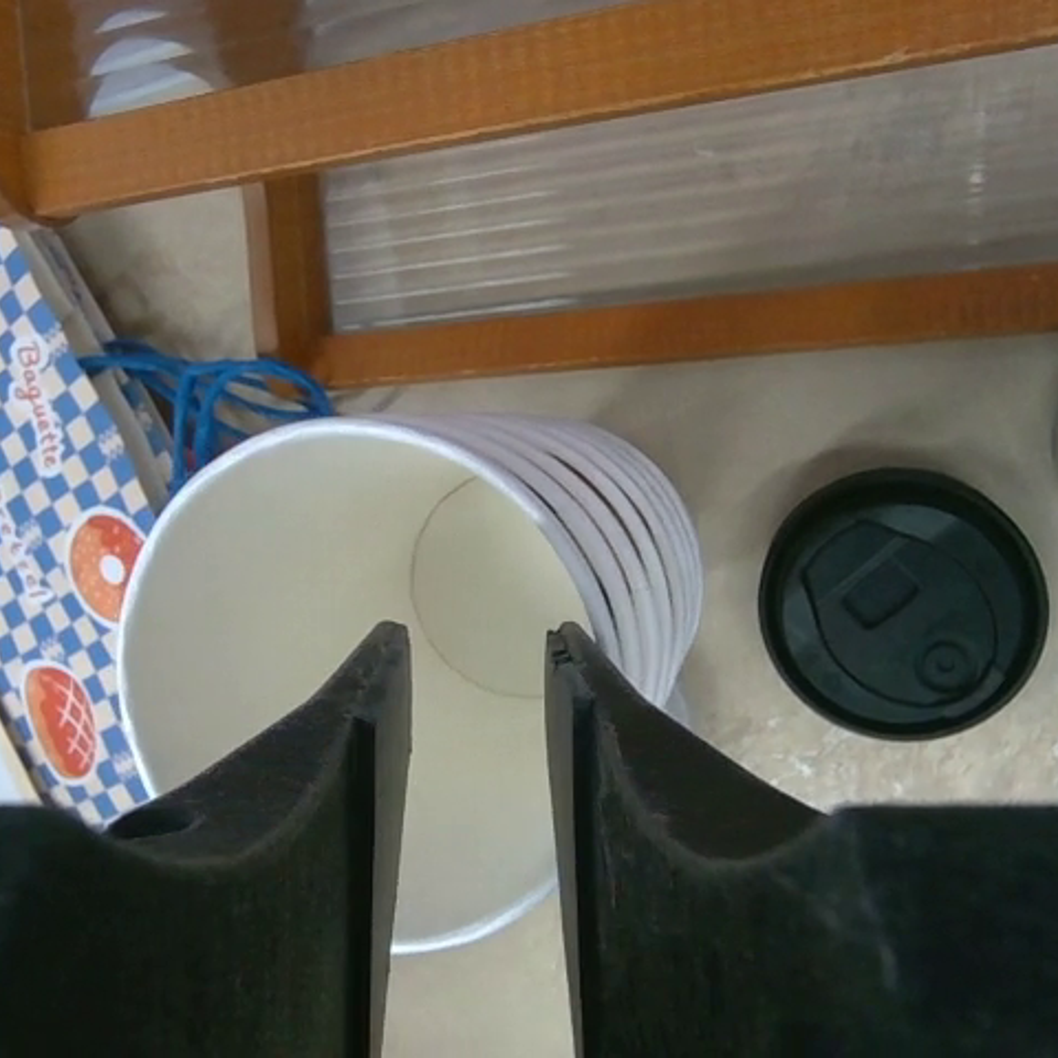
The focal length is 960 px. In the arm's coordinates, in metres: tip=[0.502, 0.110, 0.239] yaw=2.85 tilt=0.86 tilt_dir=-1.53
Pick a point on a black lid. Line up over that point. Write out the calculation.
Black lid: at (900, 574)
Going straight down, the gripper lands at: (689, 535)
Gap right in the picture ≈ 0.070 m
Gap up in the picture ≈ -0.008 m
Picture right, in the arm's axes = (cos(yaw), sin(yaw)) = (cos(2.85), sin(2.85)) = (-0.958, 0.287)
Picture up, in the arm's axes = (-sin(yaw), cos(yaw)) = (-0.287, -0.958)
Move = gap right × picture right + gap up × picture up = 0.070 × (-0.958, 0.287) + (-0.008) × (-0.287, -0.958) = (-0.065, 0.028) m
New position = tip + move = (0.502, 0.110) + (-0.065, 0.028) = (0.437, 0.138) m
Length of the move = √((-0.065)² + 0.028²) = 0.071 m
Lined up to begin with (within 0.02 m)? 0.071 ≥ 0.02, so no
